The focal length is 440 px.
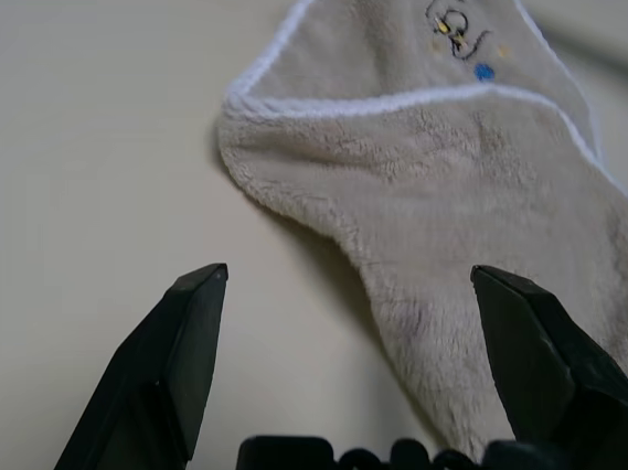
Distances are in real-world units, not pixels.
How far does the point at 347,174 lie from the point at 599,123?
0.225 meters

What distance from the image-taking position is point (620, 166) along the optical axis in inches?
11.19

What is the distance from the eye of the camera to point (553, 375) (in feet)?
0.267

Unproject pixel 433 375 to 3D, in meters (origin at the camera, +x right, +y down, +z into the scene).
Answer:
(0.045, 0.054, 0.167)

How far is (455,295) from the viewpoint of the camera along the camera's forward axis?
186mm

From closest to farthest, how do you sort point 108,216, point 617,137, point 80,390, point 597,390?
point 597,390 → point 80,390 → point 108,216 → point 617,137

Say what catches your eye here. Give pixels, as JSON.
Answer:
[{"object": "towel", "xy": [442, 222]}]

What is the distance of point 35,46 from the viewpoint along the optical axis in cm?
26.9

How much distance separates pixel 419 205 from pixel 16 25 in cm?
28.3

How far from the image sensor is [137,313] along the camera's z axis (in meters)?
0.164

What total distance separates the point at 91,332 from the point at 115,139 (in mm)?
111

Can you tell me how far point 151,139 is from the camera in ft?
0.751

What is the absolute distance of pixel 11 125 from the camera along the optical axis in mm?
222

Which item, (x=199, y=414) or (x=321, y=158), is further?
(x=321, y=158)

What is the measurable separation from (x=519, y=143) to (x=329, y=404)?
156 mm

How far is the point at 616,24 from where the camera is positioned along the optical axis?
454 millimetres

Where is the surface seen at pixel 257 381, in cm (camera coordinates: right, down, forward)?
(-2.0, 5.3, 15.7)

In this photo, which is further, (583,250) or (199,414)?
(583,250)
